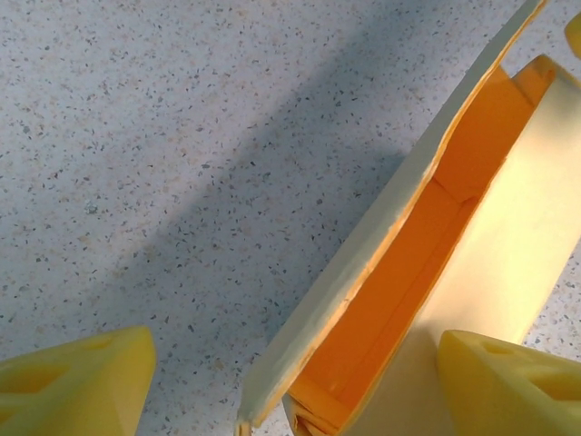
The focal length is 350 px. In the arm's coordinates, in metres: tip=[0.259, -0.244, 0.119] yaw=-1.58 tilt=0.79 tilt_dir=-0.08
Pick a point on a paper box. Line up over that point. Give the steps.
Paper box: pixel (535, 236)
Where the gripper would land: (295, 347)
Gap right in the image: about 0.073 m
Gap up in the image: about 0.031 m
Image right, in the arm's axes = (cos(yaw), sin(yaw)) = (cos(-1.58), sin(-1.58)) = (-0.009, -1.000)
Image up, in the arm's axes = (-sin(yaw), cos(yaw)) = (1.000, -0.009)
Move = gap right * image right + gap up * image up = 0.073 * (-0.009, -1.000) + 0.031 * (1.000, -0.009) = (0.030, -0.073) m
Goal = tip + move = (0.259, -0.244) + (0.030, -0.073) = (0.289, -0.317) m
Distance to move = sqrt(0.030^2 + (-0.073)^2) = 0.079 m
Lined up before the move (within 0.02 m)? 0.079 >= 0.02, so no
